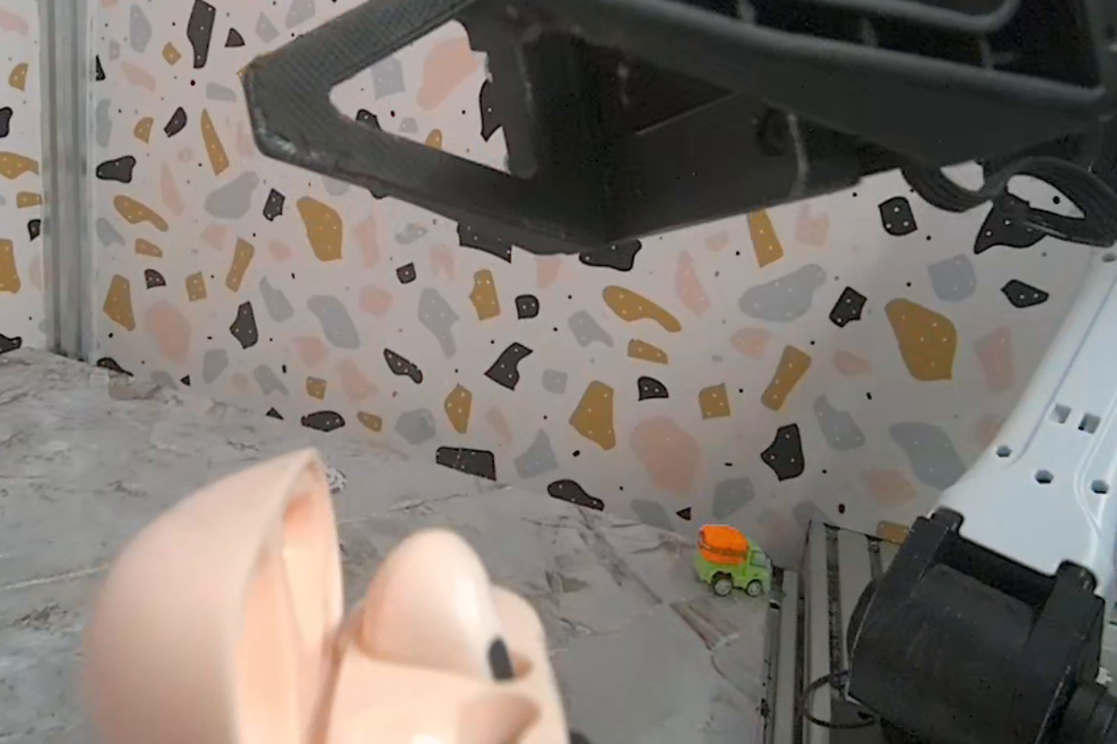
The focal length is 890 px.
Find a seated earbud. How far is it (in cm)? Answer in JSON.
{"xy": [424, 615], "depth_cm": 8.0}
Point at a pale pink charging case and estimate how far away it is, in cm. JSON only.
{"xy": [311, 740], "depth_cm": 7.1}
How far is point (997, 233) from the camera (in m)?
0.620
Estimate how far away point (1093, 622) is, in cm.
32.2
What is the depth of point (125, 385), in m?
0.815
